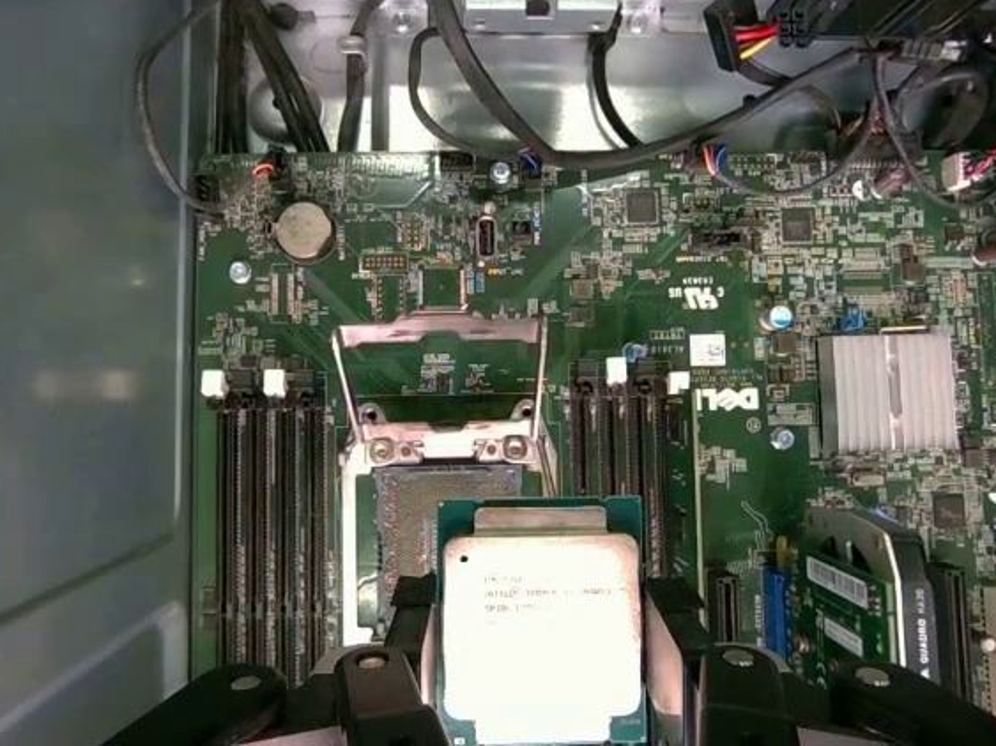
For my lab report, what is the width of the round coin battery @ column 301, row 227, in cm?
2.1 cm
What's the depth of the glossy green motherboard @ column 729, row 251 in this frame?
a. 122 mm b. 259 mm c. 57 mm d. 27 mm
b
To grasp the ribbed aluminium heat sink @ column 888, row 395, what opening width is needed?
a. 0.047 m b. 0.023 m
a
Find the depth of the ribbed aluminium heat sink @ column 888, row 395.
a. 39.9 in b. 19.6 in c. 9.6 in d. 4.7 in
c
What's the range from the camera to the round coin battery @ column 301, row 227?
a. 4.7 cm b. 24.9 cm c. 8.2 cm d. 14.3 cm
b
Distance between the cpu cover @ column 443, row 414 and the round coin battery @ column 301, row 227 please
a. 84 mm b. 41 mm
a
